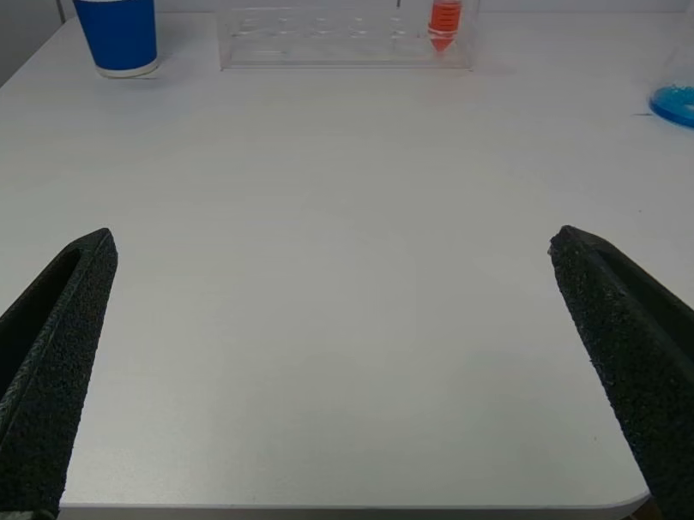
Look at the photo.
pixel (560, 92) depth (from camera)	0.506 meters
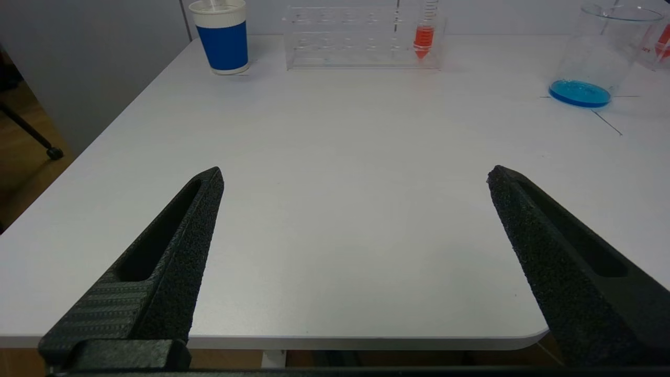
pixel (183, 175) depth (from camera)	0.328 meters
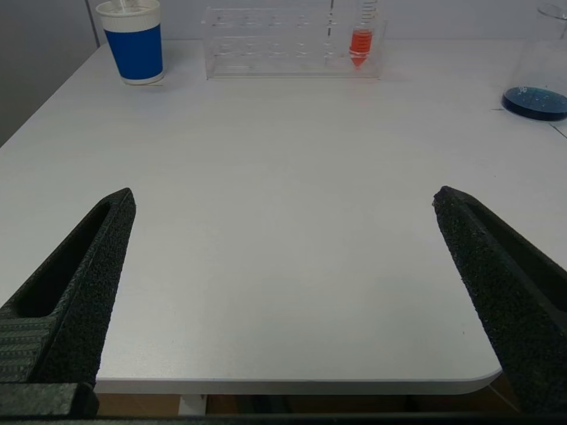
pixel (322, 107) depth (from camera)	0.462 meters
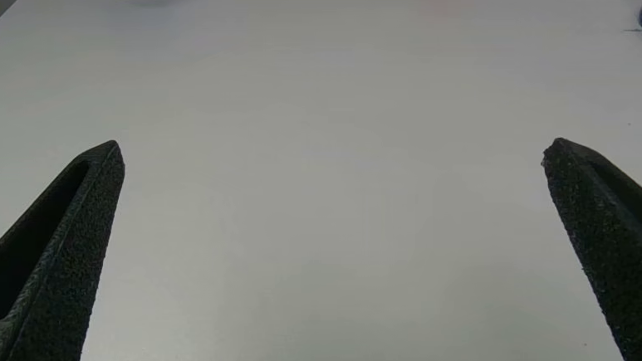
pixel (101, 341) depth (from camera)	0.229 meters
